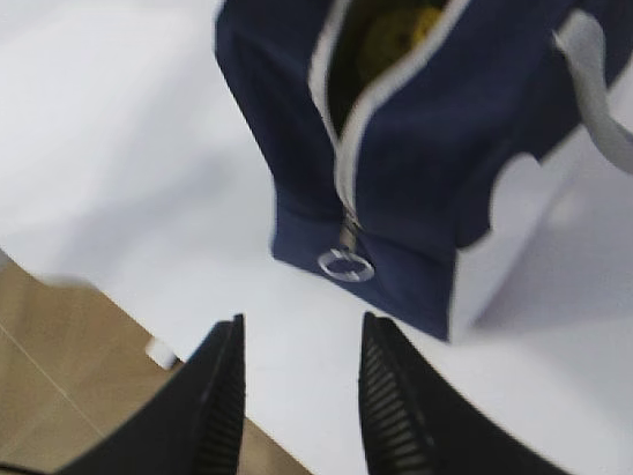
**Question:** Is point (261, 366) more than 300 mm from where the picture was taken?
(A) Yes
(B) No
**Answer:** A

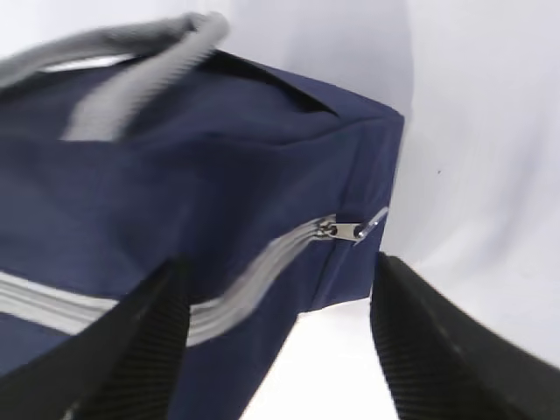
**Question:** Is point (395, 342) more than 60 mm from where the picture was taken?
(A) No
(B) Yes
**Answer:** B

